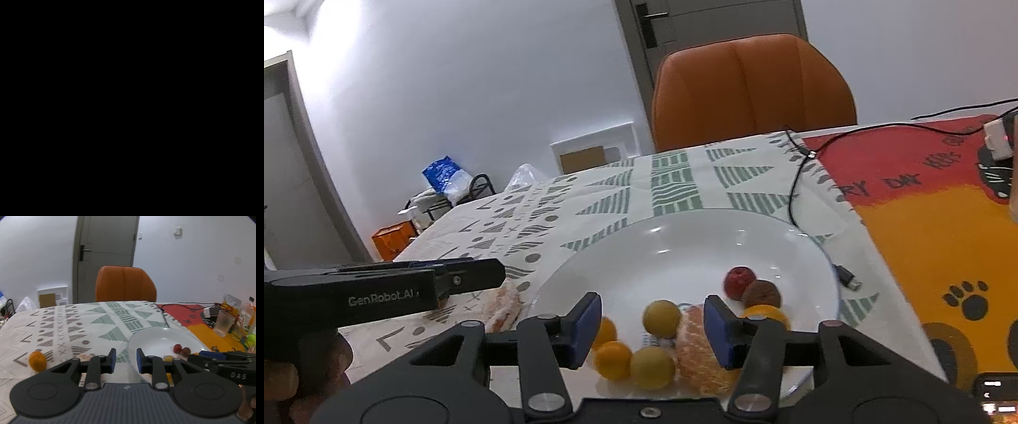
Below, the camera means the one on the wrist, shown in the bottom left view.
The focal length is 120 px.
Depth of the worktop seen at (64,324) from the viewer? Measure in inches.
I'd estimate 13.1 inches.
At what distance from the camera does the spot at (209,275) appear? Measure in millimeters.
Looks like 683 millimeters.
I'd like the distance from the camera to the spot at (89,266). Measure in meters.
About 1.435 meters from the camera.
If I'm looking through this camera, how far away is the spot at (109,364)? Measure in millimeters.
95 millimeters.
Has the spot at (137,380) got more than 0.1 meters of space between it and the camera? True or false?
True
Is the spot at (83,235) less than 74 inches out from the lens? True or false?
True
